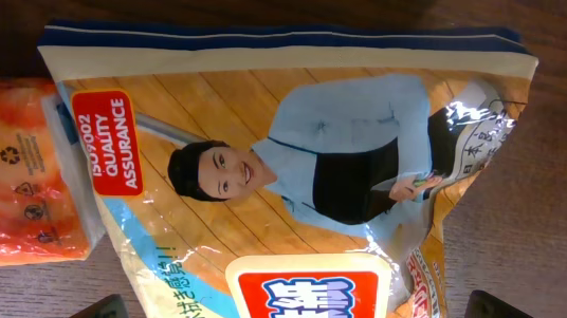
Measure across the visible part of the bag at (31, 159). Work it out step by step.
Physical size ≈ 5.3 cm
Edge pixels: (31, 79), (31, 262)
Size in the image = 262 - 79 = 183 px
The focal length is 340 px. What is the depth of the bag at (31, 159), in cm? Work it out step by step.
Distance from the camera = focal length × physical size / size in the image = 340 × 5.3 / 183 = 9.8 cm
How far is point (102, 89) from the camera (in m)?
0.089
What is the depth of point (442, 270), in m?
0.135
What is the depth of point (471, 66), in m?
0.090
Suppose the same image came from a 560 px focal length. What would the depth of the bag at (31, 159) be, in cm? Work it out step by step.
Distance from the camera = focal length × physical size / size in the image = 560 × 5.3 / 183 = 16.2 cm
